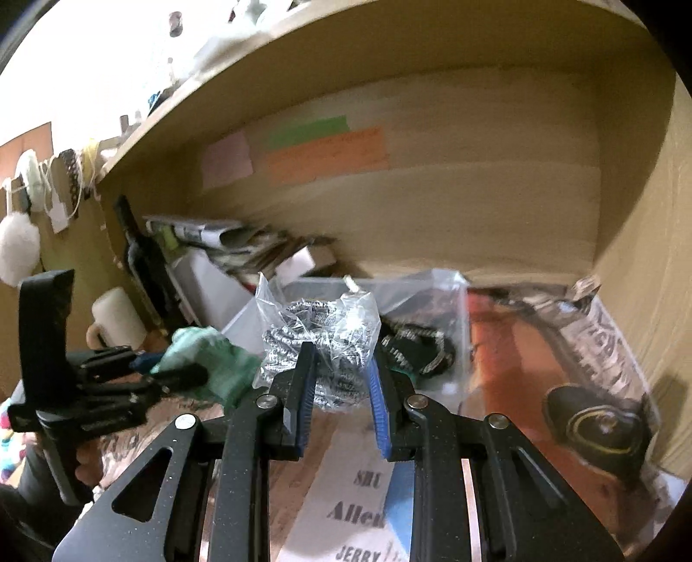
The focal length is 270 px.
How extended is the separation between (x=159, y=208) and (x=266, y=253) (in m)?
0.300

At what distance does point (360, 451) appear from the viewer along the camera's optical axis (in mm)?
204

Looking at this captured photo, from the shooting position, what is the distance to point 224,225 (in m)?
0.392

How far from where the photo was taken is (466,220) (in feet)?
1.095

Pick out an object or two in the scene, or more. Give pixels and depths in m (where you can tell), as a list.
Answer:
- clear plastic bin (459, 303)
- bagged grey scrubber (322, 342): 0.142 m

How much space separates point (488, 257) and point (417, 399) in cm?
33.8

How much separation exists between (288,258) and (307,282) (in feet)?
0.231

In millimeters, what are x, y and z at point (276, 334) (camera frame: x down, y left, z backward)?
(30, 39, -160)

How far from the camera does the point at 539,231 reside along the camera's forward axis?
0.289m

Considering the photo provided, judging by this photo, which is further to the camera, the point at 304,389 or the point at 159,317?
the point at 159,317

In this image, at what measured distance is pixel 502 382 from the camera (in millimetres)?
227

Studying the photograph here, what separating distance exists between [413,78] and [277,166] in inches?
10.17

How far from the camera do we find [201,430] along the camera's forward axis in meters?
0.066

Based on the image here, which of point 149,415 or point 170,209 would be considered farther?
point 170,209

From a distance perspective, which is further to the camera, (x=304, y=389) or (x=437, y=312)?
(x=437, y=312)

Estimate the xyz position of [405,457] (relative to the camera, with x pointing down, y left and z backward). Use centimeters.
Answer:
(5.1, -1.9, -6.5)

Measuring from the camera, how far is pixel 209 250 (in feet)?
1.293

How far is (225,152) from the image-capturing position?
42.6 cm
